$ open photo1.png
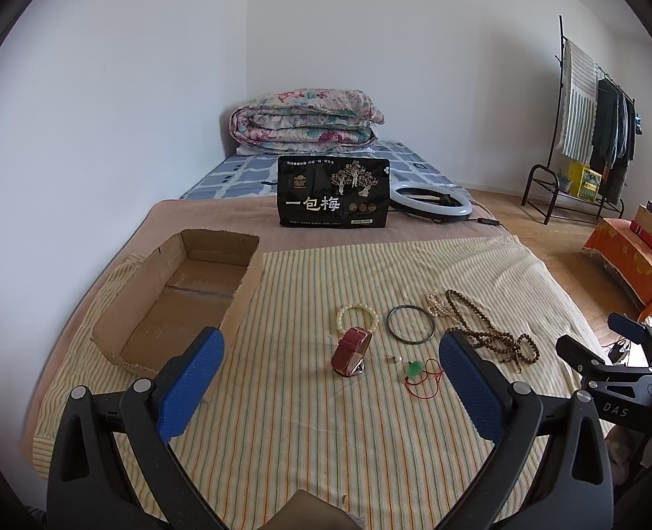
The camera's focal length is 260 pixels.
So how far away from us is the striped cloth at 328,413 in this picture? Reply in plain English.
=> I'd say 245 mm.
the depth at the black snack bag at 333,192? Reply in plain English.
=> Roughly 532 mm.
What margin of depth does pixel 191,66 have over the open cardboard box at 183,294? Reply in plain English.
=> About 297 mm.
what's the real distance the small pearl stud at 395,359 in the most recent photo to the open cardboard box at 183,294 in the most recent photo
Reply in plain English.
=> Roughly 323 mm in a straight line.
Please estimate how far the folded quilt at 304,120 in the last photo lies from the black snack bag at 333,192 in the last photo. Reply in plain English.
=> Around 793 mm, point to point.
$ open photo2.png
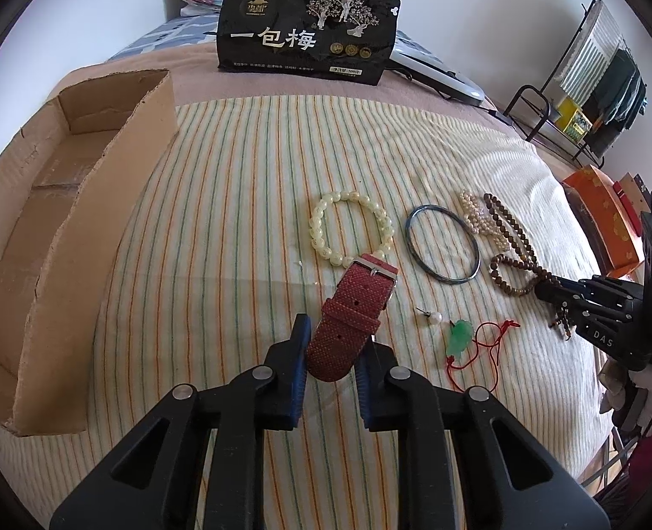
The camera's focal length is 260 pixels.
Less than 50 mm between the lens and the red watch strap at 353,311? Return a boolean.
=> False
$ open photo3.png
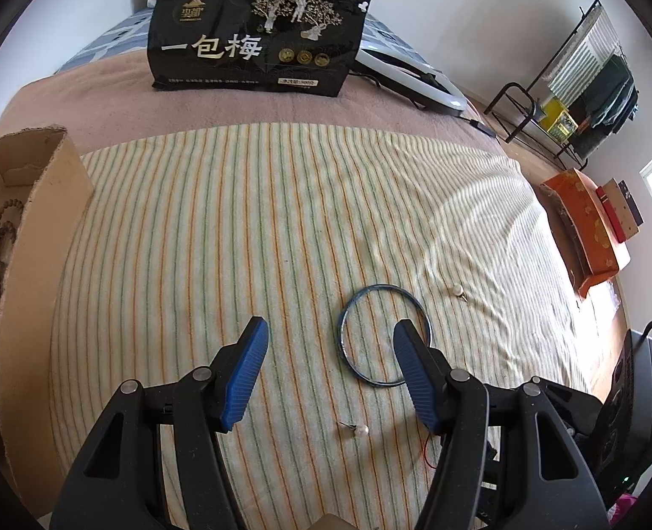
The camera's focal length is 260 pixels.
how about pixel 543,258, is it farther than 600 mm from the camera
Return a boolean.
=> False
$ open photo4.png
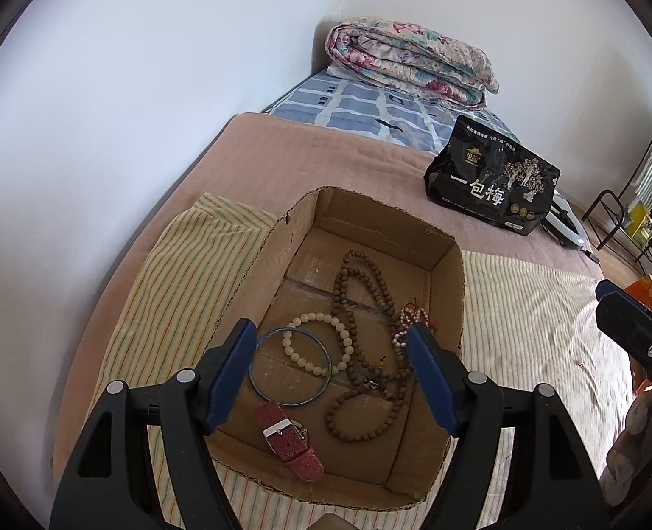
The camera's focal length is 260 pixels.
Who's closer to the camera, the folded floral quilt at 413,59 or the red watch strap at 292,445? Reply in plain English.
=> The red watch strap, it seems.
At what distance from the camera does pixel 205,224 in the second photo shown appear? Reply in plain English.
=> 153 mm, roughly.
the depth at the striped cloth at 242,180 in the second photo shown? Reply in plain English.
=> Approximately 175 mm.
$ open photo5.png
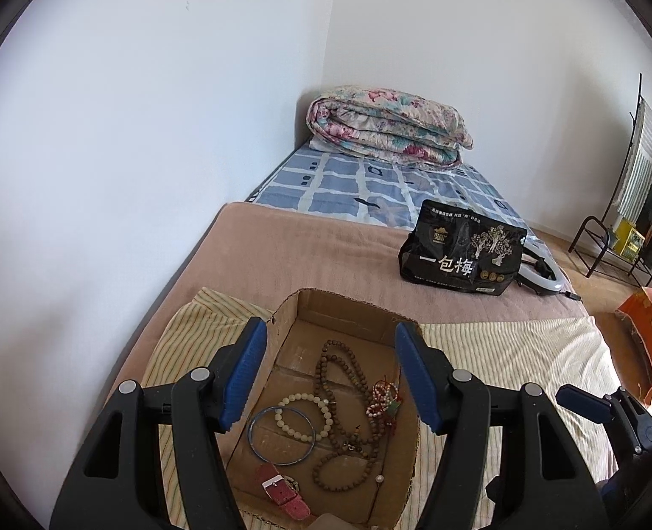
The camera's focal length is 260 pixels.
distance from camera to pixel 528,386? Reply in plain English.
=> That's 61 mm.
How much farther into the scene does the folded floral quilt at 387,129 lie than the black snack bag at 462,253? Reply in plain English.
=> by 564 mm
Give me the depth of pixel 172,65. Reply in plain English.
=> Maybe 240 mm.
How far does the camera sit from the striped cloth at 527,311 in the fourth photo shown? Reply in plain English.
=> It's about 287 mm away.
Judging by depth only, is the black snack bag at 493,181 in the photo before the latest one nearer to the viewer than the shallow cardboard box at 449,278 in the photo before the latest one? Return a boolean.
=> False
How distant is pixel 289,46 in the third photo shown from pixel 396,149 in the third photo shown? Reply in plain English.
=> Straight line: 167 mm.
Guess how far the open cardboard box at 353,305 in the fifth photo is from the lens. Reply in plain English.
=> Looks like 321 mm.
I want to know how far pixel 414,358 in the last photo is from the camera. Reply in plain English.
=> Depth: 90 mm.
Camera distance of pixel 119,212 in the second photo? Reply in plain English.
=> 123 mm, roughly.
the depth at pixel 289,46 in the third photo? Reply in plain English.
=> Somewhere near 206 mm.
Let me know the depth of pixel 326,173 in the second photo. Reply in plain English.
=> I'd estimate 194 mm.
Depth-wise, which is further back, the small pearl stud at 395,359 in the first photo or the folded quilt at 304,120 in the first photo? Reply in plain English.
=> The more distant is the folded quilt.
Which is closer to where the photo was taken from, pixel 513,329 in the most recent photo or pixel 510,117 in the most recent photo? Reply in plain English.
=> Pixel 513,329 in the most recent photo is in front.
